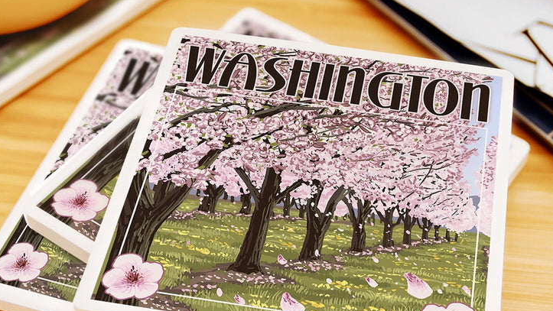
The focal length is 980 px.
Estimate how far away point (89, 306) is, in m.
0.236
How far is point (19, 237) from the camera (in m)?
0.263
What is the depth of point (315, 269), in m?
0.246
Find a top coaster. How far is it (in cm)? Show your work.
Pixel: (316, 207)
Edge pixels: (112, 198), (501, 214)
Size in the image = sqrt((501 - 112)^2 + (214 - 198)^2) = 389 px
True size: about 10.1 cm
Distance = focal length * true size / size in the image = 980 * 10.1 / 389 = 25.4 cm
